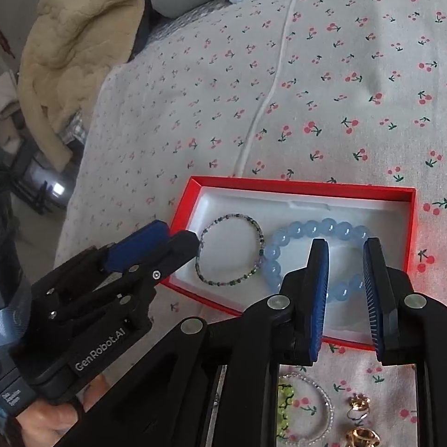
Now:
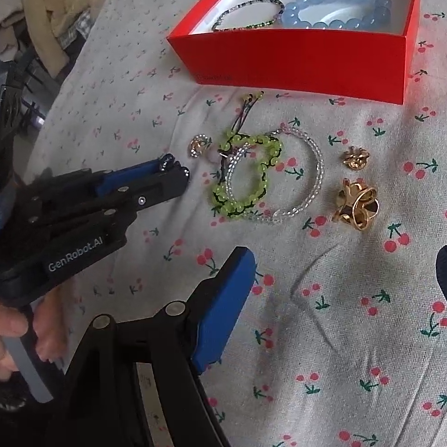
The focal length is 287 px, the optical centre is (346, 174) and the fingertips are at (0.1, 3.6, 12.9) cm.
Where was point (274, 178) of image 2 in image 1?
[293, 413]
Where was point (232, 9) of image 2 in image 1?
[210, 227]
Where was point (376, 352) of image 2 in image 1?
out of view
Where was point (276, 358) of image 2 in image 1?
out of view
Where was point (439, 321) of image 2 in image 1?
out of view
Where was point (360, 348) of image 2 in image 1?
out of view
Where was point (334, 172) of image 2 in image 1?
[342, 410]
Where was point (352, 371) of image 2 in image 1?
out of view
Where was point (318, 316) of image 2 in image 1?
out of view
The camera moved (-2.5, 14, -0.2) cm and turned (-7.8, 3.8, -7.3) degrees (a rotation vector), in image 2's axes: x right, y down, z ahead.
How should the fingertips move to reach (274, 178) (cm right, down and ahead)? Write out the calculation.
Same point in image 1: (293, 413)
Lens distortion: too large to triangulate
Depth ~ 17.0 cm
Right of the camera = (x - centre x) * depth / focal length = (274 - 346) * 17.0 / 287 = -4.3 cm
Down from the camera = (y - centre y) * depth / focal length = (178 - 174) * 17.0 / 287 = 0.2 cm
Offset = (right, down, depth) - fingertips = (-4.3, 0.2, 17.0) - (0.1, 3.6, 12.9) = (-4.4, -3.4, 4.1) cm
Between the fingers? no
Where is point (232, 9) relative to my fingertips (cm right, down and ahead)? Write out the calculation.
Same point in image 1: (210, 227)
Lens distortion: too large to triangulate
Depth ~ 20.2 cm
Right of the camera ~ -9.8 cm
Down from the camera ~ -14.1 cm
Offset = (right, down, depth) - fingertips = (-9.8, -14.1, 20.2) - (0.1, 3.6, 12.9) = (-9.9, -17.7, 7.3) cm
Between the fingers? no
